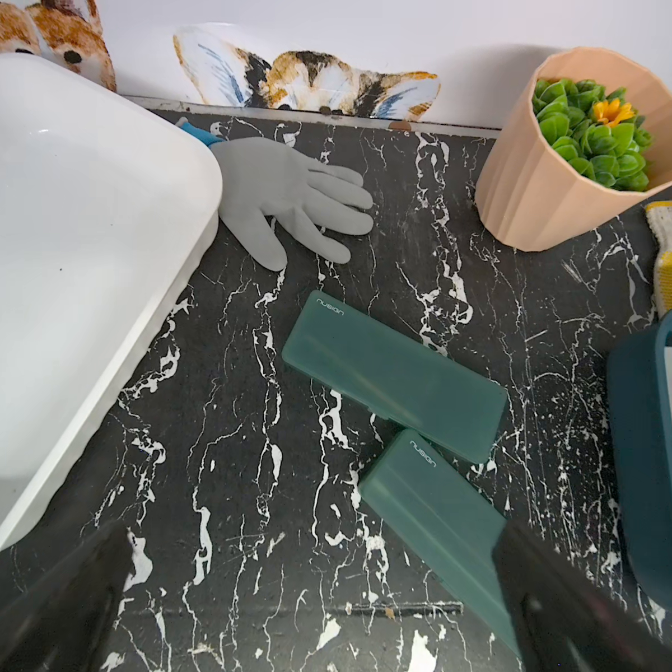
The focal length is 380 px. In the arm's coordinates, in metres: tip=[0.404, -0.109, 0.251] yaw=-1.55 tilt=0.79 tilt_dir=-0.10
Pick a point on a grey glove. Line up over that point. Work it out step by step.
Grey glove: pixel (285, 197)
Spot straight below the gripper: (285, 484)
Gap right in the image: about -0.005 m
Gap up in the image: about 0.243 m
Image right, in the arm's axes = (cos(yaw), sin(yaw)) = (cos(-1.55), sin(-1.55)) = (0.021, -1.000)
Image up, in the arm's axes = (-sin(yaw), cos(yaw)) = (1.000, 0.021)
Move = gap right * image right + gap up * image up = -0.005 * (0.021, -1.000) + 0.243 * (1.000, 0.021) = (0.243, 0.010) m
New position = tip + move = (0.404, -0.109) + (0.243, 0.010) = (0.647, -0.099) m
Length of the move = sqrt(0.243^2 + 0.010^2) = 0.243 m
Lined up before moving (within 0.02 m)? 0.243 >= 0.02, so no
